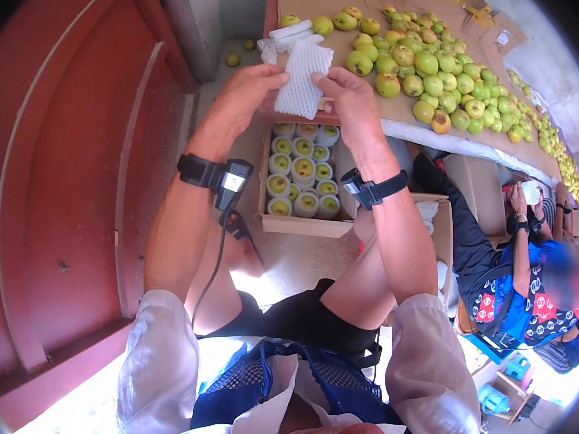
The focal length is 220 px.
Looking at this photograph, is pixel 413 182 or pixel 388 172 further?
pixel 413 182

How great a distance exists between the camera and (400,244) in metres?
0.285

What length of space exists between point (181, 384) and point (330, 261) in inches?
27.47

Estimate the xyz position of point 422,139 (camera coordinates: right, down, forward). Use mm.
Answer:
(327, -190, 448)

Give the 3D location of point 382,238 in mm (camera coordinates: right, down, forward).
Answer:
(138, 31, 307)

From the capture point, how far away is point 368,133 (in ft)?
0.831

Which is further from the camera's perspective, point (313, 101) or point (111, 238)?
point (111, 238)

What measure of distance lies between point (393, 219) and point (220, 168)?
0.241 metres

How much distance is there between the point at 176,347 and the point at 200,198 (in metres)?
0.193

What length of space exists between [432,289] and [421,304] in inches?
1.38

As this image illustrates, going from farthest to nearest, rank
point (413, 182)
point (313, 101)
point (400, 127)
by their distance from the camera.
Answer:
point (413, 182) → point (400, 127) → point (313, 101)

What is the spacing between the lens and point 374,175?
10.96 inches

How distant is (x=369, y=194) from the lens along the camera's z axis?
0.294 meters

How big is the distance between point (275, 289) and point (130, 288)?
516 mm

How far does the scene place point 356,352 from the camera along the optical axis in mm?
419

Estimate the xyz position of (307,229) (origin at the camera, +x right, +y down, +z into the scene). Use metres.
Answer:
(0.048, 0.035, 0.608)

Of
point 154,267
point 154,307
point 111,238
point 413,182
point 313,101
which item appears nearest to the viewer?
point 154,307

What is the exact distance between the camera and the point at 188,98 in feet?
2.516

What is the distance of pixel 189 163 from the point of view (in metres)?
0.250

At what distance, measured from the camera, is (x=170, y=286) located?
0.269 metres

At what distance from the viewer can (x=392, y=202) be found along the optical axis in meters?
0.278

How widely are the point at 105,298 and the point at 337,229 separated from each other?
23.70 inches

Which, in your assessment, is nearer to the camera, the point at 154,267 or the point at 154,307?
the point at 154,307
